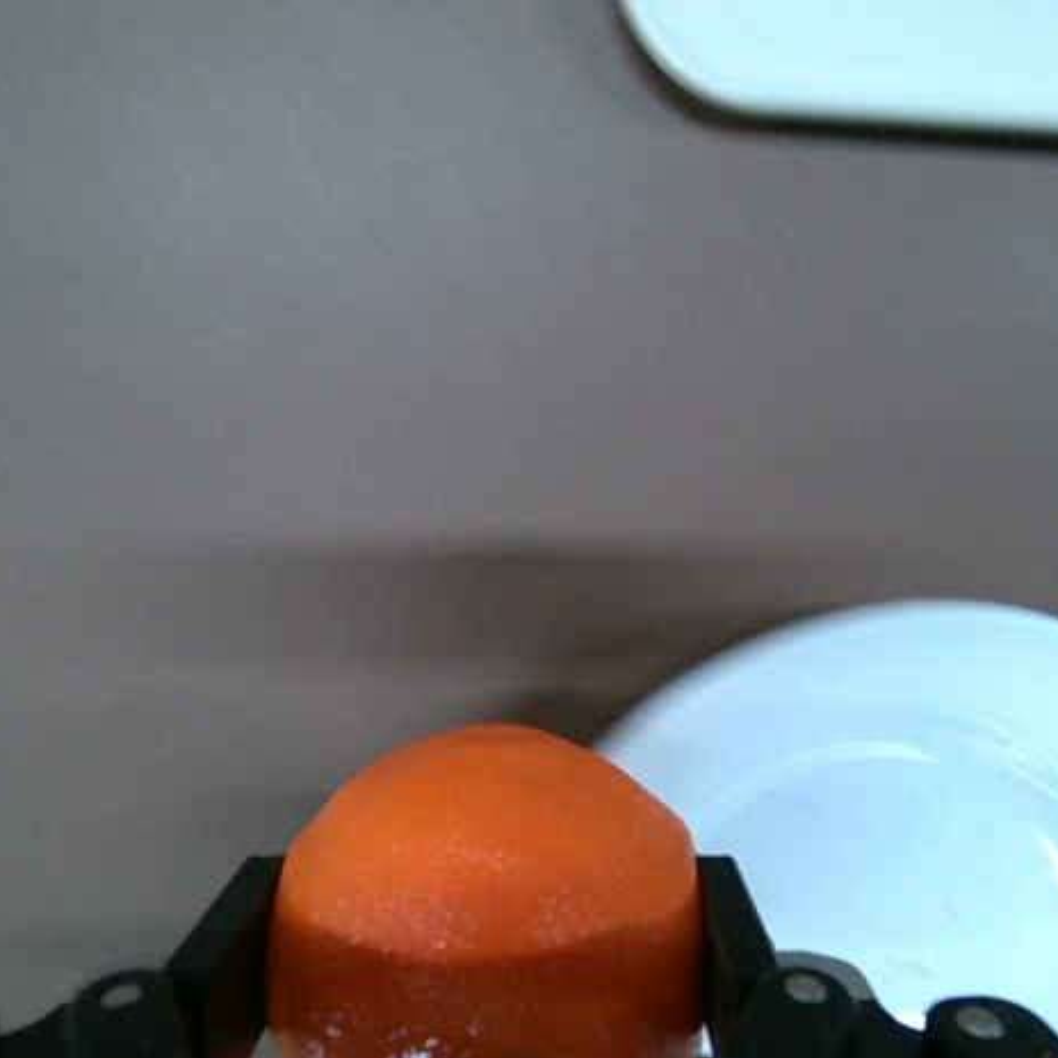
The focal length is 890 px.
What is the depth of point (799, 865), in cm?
25.0
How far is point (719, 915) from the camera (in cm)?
13.2
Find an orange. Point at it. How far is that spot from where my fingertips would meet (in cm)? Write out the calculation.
Where the fingertips would meet: at (490, 890), depth ≈ 16.4 cm
Orange: at (484, 913), depth ≈ 12.2 cm
Ahead = object depth - fingertip depth = 12.2 - 16.4 = -4.2 cm
Right of the fingertips ≈ 0.2 cm
Down from the fingertips ≈ -1.3 cm
Distance = √(ahead² + right² + down²) = √((-4.2)² + 0.2² + (-1.3)²) = 4.4 cm
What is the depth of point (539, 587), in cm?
22.8
